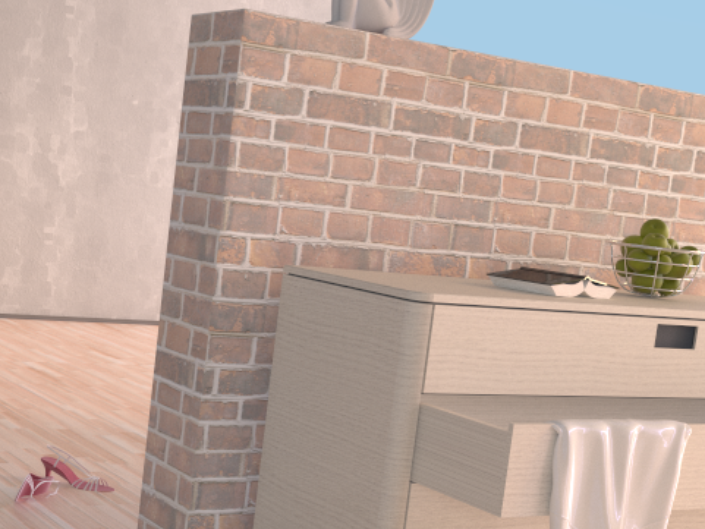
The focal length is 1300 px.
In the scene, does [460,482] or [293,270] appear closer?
[460,482]

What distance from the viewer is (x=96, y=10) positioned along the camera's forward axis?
6.04 meters

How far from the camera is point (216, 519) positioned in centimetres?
242

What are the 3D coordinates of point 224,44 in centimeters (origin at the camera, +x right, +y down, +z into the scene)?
(-23, -40, 238)

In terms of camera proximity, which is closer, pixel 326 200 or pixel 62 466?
pixel 326 200

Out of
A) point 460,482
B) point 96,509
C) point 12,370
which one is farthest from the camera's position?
point 12,370

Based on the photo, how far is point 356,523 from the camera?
2.14 meters

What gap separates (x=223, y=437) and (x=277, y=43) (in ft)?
2.40

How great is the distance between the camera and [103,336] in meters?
5.72

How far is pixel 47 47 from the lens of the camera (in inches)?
233

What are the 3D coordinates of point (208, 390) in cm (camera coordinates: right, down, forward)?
(-26, 23, 238)

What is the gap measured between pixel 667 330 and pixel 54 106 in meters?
4.13

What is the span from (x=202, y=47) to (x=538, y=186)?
2.58 feet

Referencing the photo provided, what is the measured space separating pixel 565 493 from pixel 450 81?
0.97 meters

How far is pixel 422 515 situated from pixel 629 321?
523mm

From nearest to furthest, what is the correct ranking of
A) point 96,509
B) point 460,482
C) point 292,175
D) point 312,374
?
point 460,482 < point 312,374 < point 292,175 < point 96,509

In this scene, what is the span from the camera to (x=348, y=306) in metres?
2.20

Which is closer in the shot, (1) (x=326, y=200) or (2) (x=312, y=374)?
(2) (x=312, y=374)

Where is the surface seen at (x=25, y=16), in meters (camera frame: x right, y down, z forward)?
(-1.48, -1.12, 5.84)

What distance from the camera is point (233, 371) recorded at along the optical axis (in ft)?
7.90

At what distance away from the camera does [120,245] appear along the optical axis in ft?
20.5

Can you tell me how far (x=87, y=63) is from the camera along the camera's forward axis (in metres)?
6.04

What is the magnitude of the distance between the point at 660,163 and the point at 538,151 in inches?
14.1
